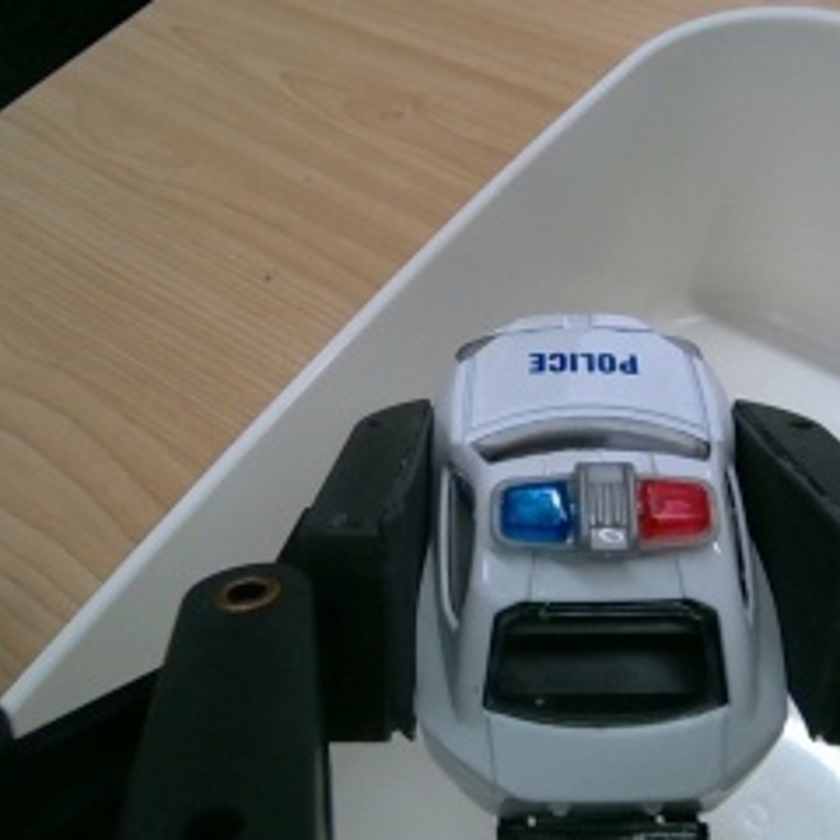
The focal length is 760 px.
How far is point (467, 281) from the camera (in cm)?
15.1
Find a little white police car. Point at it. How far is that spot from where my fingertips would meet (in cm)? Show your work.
Where the fingertips would meet: pixel (576, 463), depth ≈ 11.2 cm
Little white police car: pixel (603, 684), depth ≈ 7.5 cm
Forward = object depth − fingertip depth = 7.5 − 11.2 = -3.7 cm
Right of the fingertips ≈ 0.0 cm
Down from the fingertips ≈ 2.0 cm
Distance = √(forward² + right² + down²) = √((-3.7)² + 0.0² + 2.0²) = 4.2 cm
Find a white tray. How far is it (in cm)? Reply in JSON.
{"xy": [705, 208], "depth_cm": 20.8}
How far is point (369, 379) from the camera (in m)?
0.140
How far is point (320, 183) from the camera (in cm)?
29.0
